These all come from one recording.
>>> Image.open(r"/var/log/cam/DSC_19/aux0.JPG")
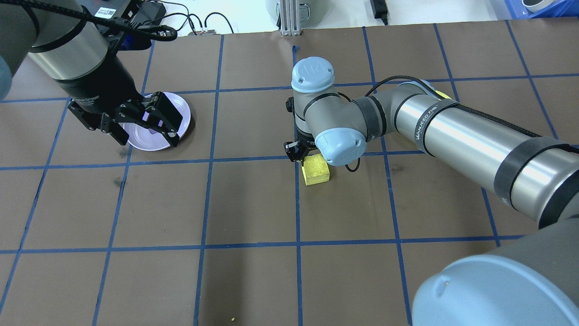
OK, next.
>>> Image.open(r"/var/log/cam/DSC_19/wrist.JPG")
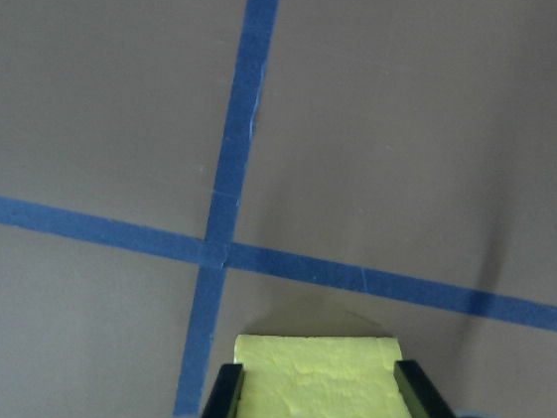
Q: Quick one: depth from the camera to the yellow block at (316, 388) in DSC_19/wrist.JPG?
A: 14.3 cm
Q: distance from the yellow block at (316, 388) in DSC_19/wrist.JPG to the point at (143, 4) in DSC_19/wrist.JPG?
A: 13.6 cm
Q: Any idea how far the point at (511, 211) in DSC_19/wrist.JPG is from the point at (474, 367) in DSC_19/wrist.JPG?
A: 6.2 cm
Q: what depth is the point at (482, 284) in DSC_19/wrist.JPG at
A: 16.9 cm
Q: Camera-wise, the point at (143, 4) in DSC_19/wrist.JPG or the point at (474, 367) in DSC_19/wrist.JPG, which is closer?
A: the point at (143, 4) in DSC_19/wrist.JPG
